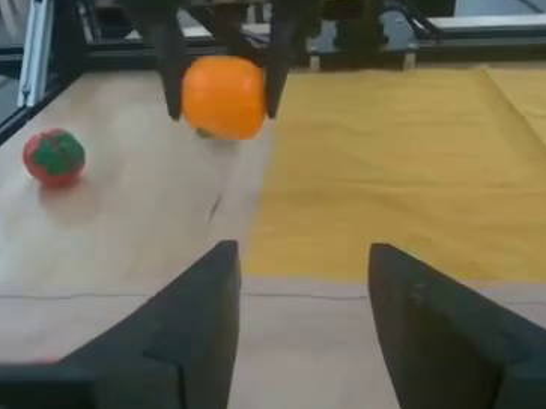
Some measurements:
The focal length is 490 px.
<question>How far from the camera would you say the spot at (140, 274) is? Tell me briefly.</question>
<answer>Estimated at 29.4 centimetres.</answer>
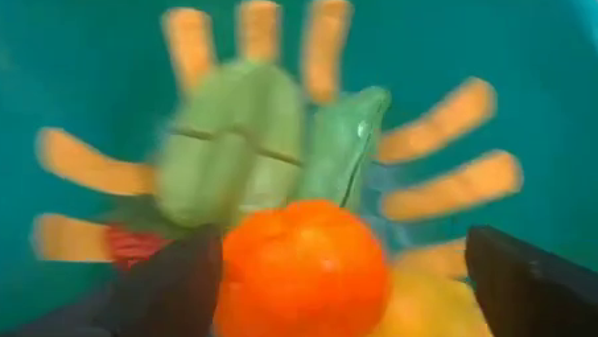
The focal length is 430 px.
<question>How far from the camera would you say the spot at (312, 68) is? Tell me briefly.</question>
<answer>Estimated at 18.2 centimetres.</answer>
